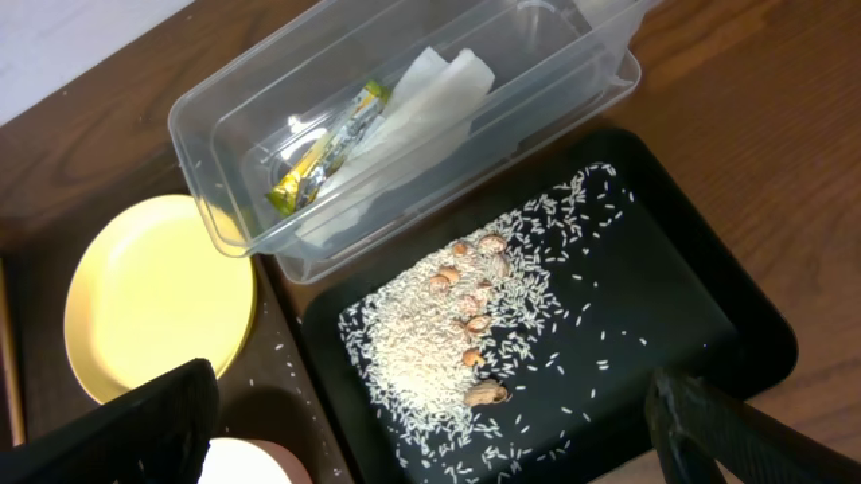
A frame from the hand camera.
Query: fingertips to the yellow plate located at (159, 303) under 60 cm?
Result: Yes
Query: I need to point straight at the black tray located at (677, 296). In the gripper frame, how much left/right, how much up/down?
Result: Right: 17.1 cm / down: 8.8 cm
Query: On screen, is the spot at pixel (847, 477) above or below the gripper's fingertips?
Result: Below
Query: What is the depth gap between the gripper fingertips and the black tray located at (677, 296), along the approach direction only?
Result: 18.5 cm
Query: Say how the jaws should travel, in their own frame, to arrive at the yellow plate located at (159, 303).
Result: Left: 23.8 cm / down: 13.9 cm / forward: 25.2 cm
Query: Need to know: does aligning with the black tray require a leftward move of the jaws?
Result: No
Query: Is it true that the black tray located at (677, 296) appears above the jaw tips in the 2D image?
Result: Yes
